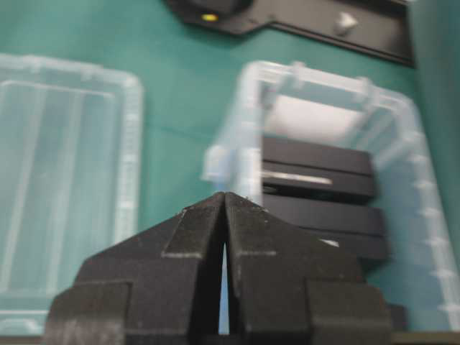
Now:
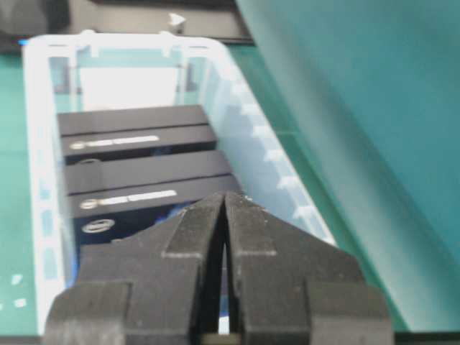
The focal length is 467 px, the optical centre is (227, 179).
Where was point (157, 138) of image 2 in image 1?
[330, 182]
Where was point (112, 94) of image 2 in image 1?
[294, 118]
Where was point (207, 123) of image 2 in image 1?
[370, 176]
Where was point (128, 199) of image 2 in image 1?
hidden
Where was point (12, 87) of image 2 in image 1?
[191, 59]
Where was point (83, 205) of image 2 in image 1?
hidden
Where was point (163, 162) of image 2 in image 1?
[330, 208]
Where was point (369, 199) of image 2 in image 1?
out of view
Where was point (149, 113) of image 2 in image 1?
[324, 151]
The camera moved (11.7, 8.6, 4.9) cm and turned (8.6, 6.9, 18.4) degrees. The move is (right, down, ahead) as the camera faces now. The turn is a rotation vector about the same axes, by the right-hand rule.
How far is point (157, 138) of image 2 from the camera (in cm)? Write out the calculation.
Match in image 1: (330, 182)
Lens distortion: small
With the camera's turn undone = (330, 182) rotated by (-8.6, -6.9, -18.4) degrees = (281, 227)
Shift in x = 281 - 157 = 124 px
Pixels from centre = 281 - 227 = 54 px
Depth = (focal length · move right - pixels from centre · move ahead) / shift = (467 · 11.7 - 54 · 4.9) / 124 = (5463.9 - 264.6) / 124 = 5199.3 / 124 = 41.9 cm
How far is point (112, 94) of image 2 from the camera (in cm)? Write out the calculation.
Match in image 1: (294, 118)
Lens distortion: small
With the camera's turn undone = (294, 118) rotated by (-8.6, -6.9, -18.4) degrees = (227, 179)
Shift in x = 227 - 112 = 115 px
Pixels from centre = 227 - 227 = 0 px
Depth = (focal length · move right - pixels from centre · move ahead) / shift = (467 · 11.7 - 0 · 4.9) / 115 = (5463.9 - 0) / 115 = 5463.9 / 115 = 47.5 cm
